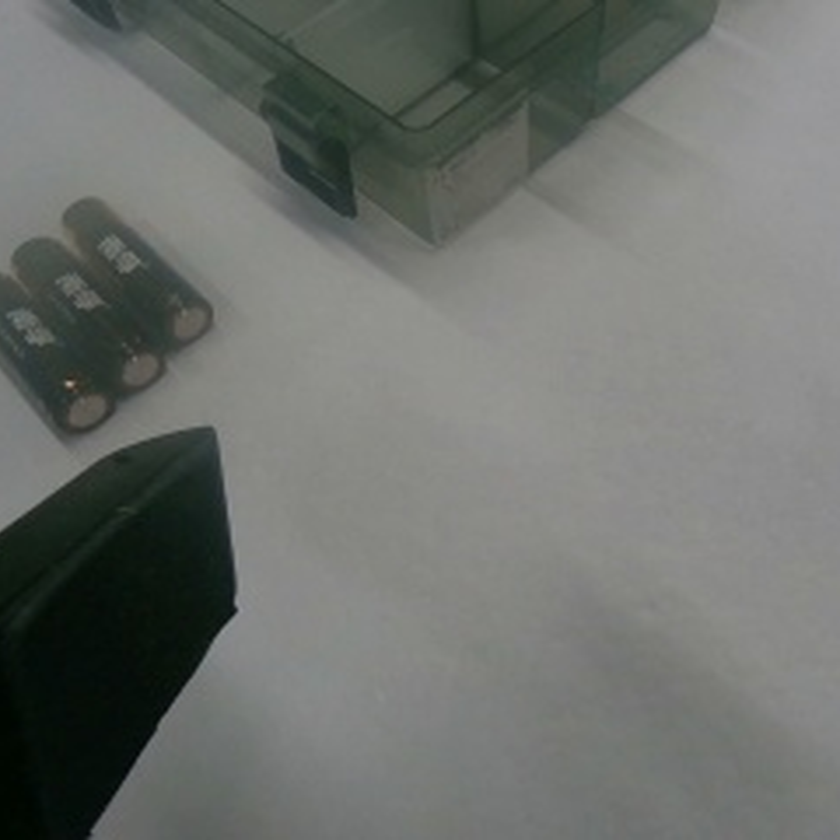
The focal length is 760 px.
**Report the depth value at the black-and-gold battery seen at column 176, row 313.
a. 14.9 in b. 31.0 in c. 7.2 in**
c

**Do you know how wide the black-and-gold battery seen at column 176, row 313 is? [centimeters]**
1.4 cm

